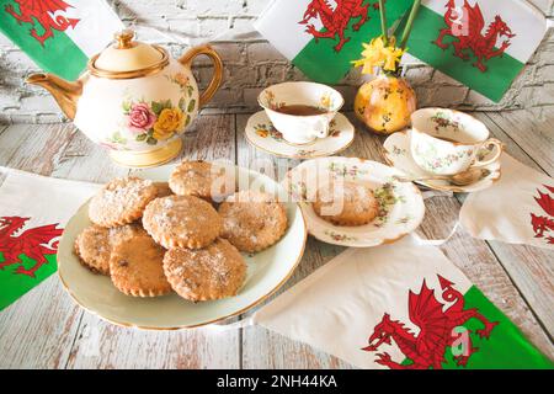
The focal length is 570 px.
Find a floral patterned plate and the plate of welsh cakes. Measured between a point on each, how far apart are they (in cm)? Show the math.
Floral patterned plate: at (383, 187), depth ≈ 68.5 cm
Plate of welsh cakes: at (181, 246), depth ≈ 54.6 cm
Gap across the image ≈ 22.8 cm
Depth gap = 68.5 − 54.6 = 13.9 cm
Total distance = √(gap across the image² + depth gap²) = √(22.8² + 13.9²) = 26.7 cm
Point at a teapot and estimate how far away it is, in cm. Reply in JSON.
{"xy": [136, 99], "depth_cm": 66.1}
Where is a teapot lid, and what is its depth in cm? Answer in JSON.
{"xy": [128, 58], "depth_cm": 66.1}
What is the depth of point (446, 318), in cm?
55.0
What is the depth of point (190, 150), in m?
0.78
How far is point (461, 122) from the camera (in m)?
0.74
